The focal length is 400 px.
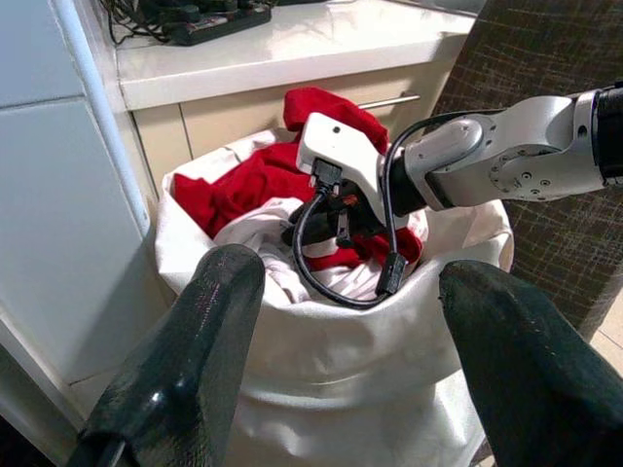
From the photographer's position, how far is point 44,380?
0.375m

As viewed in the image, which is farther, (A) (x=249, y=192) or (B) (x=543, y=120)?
(A) (x=249, y=192)

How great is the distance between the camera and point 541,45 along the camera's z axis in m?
0.470

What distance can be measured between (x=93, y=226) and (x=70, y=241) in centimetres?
2.1

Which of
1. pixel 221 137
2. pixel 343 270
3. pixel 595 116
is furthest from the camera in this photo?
pixel 221 137

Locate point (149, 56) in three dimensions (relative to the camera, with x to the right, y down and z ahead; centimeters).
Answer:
(-24.7, -26.6, 58.7)

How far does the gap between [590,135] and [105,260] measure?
0.364 meters

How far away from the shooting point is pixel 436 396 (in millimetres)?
298

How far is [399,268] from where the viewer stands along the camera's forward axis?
267 millimetres

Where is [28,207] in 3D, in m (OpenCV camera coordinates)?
(-0.206, -0.019, 0.282)

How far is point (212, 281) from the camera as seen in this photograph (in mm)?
77

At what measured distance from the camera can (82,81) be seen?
0.836 ft

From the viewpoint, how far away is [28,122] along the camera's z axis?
253 mm

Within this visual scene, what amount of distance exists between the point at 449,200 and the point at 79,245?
294 millimetres

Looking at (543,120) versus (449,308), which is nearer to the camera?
(449,308)

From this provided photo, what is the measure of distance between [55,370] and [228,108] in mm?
394

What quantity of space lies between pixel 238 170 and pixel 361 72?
1.110 feet

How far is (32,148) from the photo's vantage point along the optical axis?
0.262 meters

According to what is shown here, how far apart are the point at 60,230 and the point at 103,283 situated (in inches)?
2.69

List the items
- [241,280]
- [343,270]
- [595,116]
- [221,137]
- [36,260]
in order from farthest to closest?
[221,137] > [343,270] > [36,260] > [595,116] > [241,280]

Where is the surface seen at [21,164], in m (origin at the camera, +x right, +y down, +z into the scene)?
(-0.197, -0.047, 0.265)

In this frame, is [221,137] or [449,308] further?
[221,137]

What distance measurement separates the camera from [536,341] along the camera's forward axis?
65 mm
